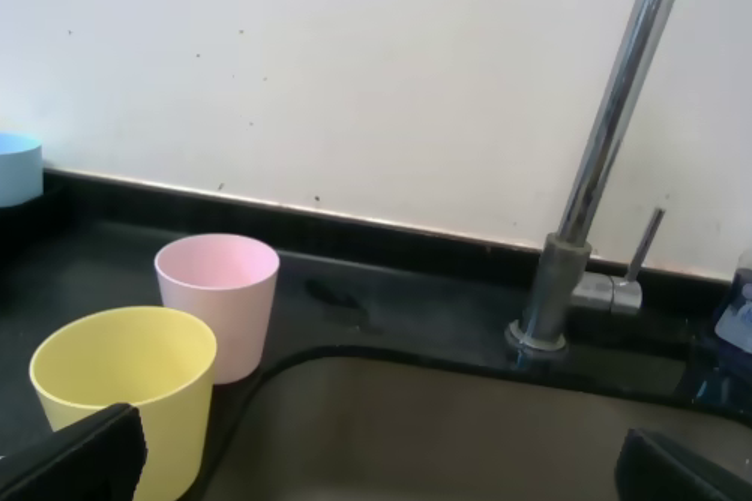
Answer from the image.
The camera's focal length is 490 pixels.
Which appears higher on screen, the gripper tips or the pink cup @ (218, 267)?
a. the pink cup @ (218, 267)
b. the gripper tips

a.

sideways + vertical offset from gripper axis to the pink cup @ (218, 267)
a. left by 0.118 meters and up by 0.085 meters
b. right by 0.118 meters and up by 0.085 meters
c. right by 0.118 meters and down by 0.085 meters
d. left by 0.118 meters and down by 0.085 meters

d.

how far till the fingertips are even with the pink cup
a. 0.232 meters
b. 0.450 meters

a.

